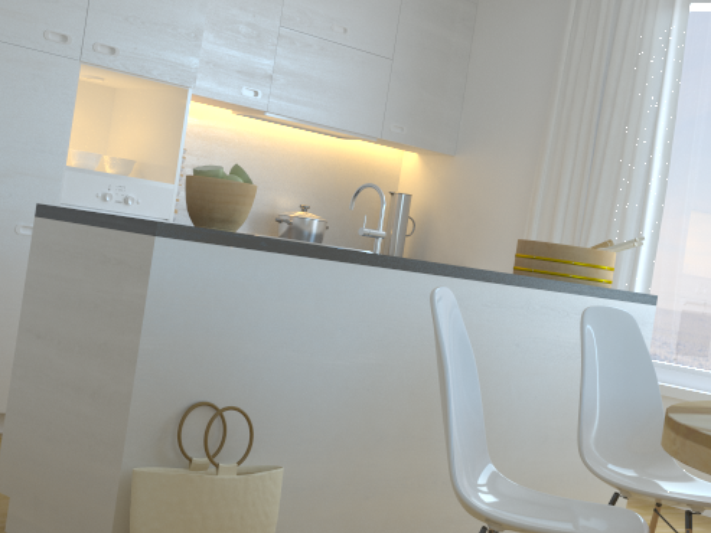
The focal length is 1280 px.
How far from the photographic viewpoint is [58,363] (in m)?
3.52

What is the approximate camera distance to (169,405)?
336cm

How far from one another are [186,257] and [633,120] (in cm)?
346

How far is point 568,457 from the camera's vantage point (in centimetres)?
468

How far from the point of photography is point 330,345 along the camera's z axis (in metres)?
3.76

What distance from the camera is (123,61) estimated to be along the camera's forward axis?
525cm

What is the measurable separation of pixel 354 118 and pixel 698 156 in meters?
1.69

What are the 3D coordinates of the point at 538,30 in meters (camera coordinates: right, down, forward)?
(0.96, -1.24, 6.79)

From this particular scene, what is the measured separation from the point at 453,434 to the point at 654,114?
3.86 metres

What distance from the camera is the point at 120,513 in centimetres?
329

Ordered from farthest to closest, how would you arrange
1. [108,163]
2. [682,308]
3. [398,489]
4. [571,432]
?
[682,308]
[108,163]
[571,432]
[398,489]

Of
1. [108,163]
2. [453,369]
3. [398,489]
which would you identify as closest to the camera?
[453,369]

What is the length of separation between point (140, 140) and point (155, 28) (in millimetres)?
607

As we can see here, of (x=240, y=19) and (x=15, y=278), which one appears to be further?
(x=240, y=19)

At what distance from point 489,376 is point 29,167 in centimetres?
202

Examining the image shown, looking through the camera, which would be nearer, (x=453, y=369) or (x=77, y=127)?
(x=453, y=369)

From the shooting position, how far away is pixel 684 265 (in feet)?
20.2

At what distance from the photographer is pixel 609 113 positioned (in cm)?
633

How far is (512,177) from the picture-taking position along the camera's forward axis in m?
6.81

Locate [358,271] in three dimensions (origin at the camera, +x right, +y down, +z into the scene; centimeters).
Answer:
(1, 1, 380)

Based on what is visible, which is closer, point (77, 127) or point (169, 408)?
point (169, 408)

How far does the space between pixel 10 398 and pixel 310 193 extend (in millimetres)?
3399

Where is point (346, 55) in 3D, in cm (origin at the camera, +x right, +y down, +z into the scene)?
(-5, -107, 643)
